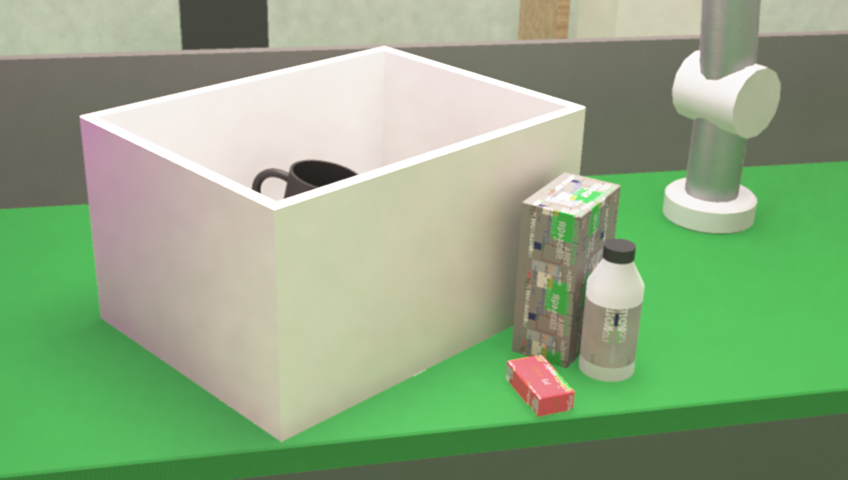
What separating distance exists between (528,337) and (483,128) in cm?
25.8

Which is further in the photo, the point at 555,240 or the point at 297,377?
the point at 555,240

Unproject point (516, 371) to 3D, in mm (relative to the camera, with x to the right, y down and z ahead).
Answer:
(87, 124, 1056)

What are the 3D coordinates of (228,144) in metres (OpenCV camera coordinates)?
(-0.209, -0.102, 1.202)

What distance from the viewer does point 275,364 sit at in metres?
0.949

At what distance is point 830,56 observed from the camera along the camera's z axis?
5.704ft

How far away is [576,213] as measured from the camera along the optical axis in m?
1.040

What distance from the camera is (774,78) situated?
1.352 metres

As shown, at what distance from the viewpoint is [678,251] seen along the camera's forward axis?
135.7 cm

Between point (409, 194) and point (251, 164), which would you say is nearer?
point (409, 194)

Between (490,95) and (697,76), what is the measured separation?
301 millimetres

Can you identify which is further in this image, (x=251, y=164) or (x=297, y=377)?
(x=251, y=164)

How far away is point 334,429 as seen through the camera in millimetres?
998

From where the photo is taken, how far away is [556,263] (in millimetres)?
1066

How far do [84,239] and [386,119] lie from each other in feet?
1.273

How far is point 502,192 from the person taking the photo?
109.1cm

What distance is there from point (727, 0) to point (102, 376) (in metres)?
0.803
